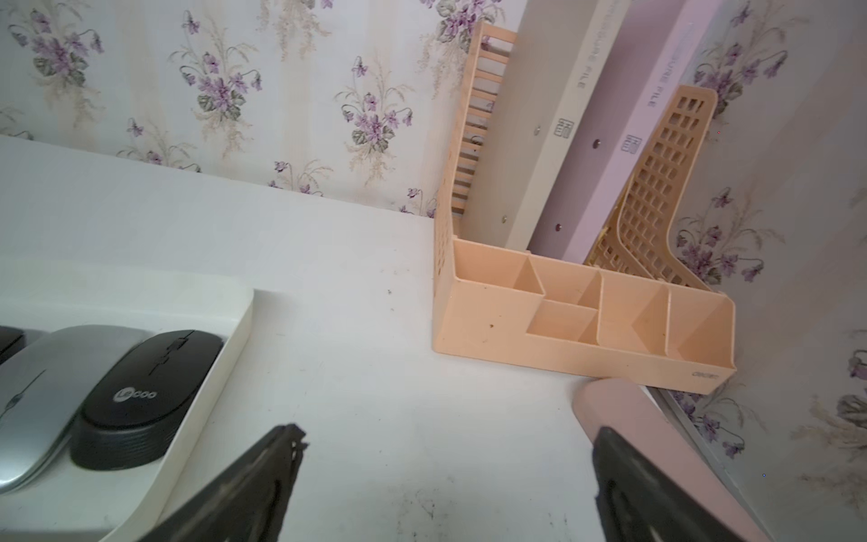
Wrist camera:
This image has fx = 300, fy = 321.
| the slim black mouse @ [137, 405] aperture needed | 6.0 centimeters |
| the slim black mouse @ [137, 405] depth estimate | 18.9 centimeters |
